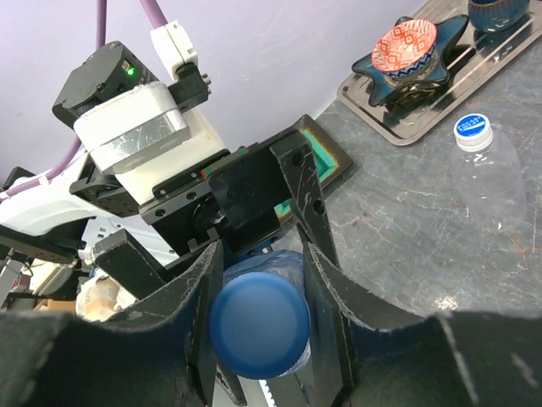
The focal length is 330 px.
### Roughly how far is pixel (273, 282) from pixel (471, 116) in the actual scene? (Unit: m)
0.304 m

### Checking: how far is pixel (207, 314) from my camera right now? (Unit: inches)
4.0 in

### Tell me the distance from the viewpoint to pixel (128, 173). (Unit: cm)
19.2 cm

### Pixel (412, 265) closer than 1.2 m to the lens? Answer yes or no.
yes

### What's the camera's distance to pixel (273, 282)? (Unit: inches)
4.1 in

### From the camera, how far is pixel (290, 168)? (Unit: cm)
18.5 cm

